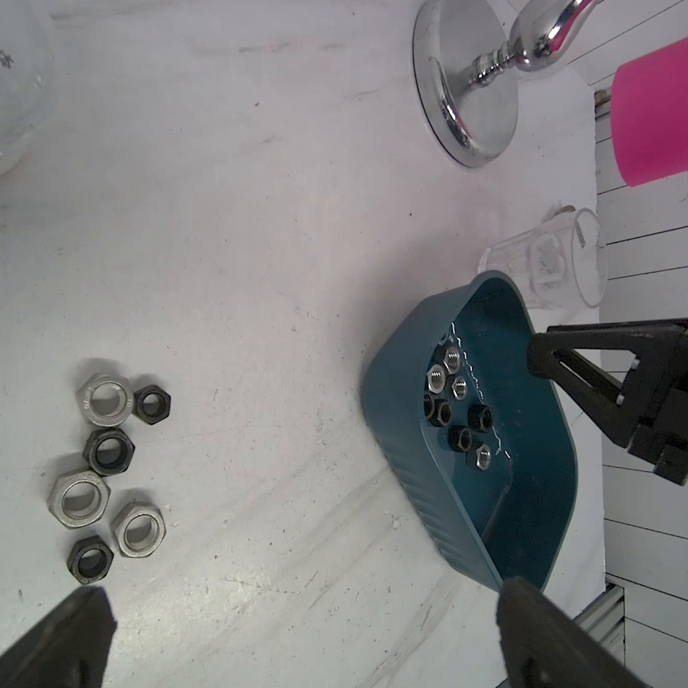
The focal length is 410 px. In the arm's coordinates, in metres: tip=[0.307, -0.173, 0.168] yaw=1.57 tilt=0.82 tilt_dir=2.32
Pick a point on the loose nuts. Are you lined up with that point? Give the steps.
Loose nuts: pixel (77, 499)
Spot straight below the gripper: (113, 484)
Error right in the picture ≈ -0.017 m
Error up in the picture ≈ -0.005 m
Picture right, in the arm's axes = (cos(yaw), sin(yaw)) = (cos(1.57), sin(1.57)) = (0.001, 1.000)
Picture up, in the arm's axes = (-sin(yaw), cos(yaw)) = (-1.000, 0.001)
Move = error right * picture right + error up * picture up = -0.017 * (0.001, 1.000) + (-0.005) * (-1.000, 0.001) = (0.005, -0.017) m
New position = tip + move = (0.307, -0.173) + (0.005, -0.017) = (0.312, -0.190) m
Distance to move = sqrt(0.005^2 + (-0.017)^2) = 0.018 m
Lined up (within 0.02 m)? 0.018 < 0.02, so yes
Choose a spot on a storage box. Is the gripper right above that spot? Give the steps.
Storage box: pixel (396, 429)
Spot straight below the gripper: (113, 484)
Error right in the picture ≈ 0.171 m
Error up in the picture ≈ 0.020 m
Picture right, in the arm's axes = (cos(yaw), sin(yaw)) = (cos(1.57), sin(1.57)) = (0.001, 1.000)
Picture up, in the arm's axes = (-sin(yaw), cos(yaw)) = (-1.000, 0.001)
Move = error right * picture right + error up * picture up = 0.171 * (0.001, 1.000) + 0.020 * (-1.000, 0.001) = (-0.020, 0.171) m
New position = tip + move = (0.307, -0.173) + (-0.020, 0.171) = (0.287, -0.002) m
Distance to move = sqrt((-0.020)^2 + 0.171^2) = 0.172 m
Lined up (within 0.02 m)? 0.172 >= 0.02, so no
